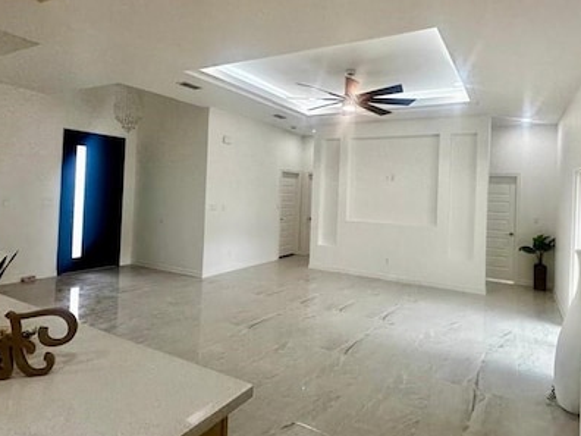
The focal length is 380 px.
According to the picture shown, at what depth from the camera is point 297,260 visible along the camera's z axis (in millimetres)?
8299

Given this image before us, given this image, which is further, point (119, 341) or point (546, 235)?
point (546, 235)

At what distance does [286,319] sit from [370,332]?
0.97 m

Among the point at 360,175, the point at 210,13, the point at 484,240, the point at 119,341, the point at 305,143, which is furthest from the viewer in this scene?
the point at 305,143

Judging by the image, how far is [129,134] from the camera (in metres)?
7.26

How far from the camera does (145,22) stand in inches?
118

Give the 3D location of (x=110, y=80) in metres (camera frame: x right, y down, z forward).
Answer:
(-2.28, -1.78, 4.86)

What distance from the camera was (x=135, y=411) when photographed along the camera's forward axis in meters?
1.04

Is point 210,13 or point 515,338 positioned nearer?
point 210,13

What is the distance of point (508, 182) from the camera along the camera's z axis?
21.3 ft

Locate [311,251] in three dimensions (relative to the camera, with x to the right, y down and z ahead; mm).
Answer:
(435, 618, 7412)

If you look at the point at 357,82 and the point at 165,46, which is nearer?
the point at 165,46

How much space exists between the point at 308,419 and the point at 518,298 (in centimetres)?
440

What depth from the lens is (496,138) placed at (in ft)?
21.2

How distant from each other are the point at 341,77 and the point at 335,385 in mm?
3700

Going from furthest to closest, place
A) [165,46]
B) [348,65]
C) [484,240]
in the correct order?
1. [484,240]
2. [348,65]
3. [165,46]

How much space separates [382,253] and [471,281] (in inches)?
59.2

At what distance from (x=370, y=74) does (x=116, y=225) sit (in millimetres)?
5271

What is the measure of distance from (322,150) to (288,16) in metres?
4.58

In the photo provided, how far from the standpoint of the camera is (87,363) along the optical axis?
4.29 feet

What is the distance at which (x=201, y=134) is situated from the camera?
6416mm

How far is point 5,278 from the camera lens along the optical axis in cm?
573

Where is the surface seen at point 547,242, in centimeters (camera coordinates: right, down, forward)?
(412, 38, 591)
